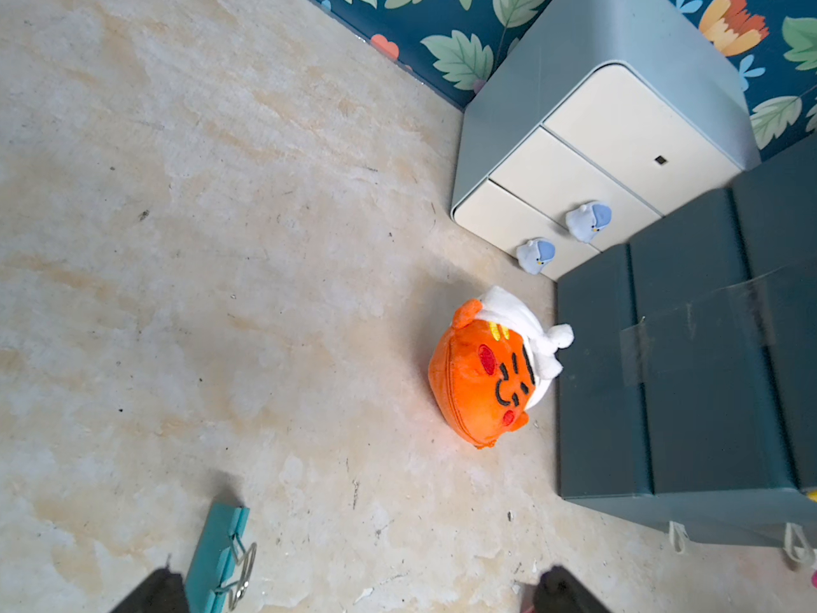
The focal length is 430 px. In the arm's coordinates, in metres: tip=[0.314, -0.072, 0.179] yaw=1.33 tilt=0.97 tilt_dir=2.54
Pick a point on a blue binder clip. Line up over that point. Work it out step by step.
Blue binder clip: pixel (224, 554)
Going straight down, the gripper lands at: (237, 564)
Error right in the image ~ -0.006 m
Error up in the image ~ 0.005 m
Image right, in the arm's axes = (cos(yaw), sin(yaw)) = (cos(1.33), sin(1.33)) = (0.238, 0.971)
Image up, in the arm's axes = (-sin(yaw), cos(yaw)) = (-0.971, 0.238)
Move = error right * image right + error up * image up = -0.006 * (0.238, 0.971) + 0.005 * (-0.971, 0.238) = (-0.006, -0.005) m
Goal = tip + move = (0.314, -0.072) + (-0.006, -0.005) = (0.308, -0.077) m
Length of the move = sqrt((-0.006)**2 + (-0.005)**2) = 0.008 m
Lined up to begin with (within 0.02 m)? 0.008 < 0.02, so yes
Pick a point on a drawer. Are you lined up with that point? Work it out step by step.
Drawer: pixel (546, 175)
Going straight down, the gripper lands at: (237, 564)
Error right in the image ~ 0.192 m
Error up in the image ~ 0.257 m
Image right, in the arm's axes = (cos(yaw), sin(yaw)) = (cos(1.33), sin(1.33)) = (0.238, 0.971)
Image up, in the arm's axes = (-sin(yaw), cos(yaw)) = (-0.971, 0.238)
Move = error right * image right + error up * image up = 0.192 * (0.238, 0.971) + 0.257 * (-0.971, 0.238) = (-0.204, 0.248) m
Goal = tip + move = (0.314, -0.072) + (-0.204, 0.248) = (0.110, 0.176) m
Length of the move = sqrt((-0.204)**2 + 0.248**2) = 0.321 m
Lined up (within 0.02 m)? 0.321 >= 0.02, so no
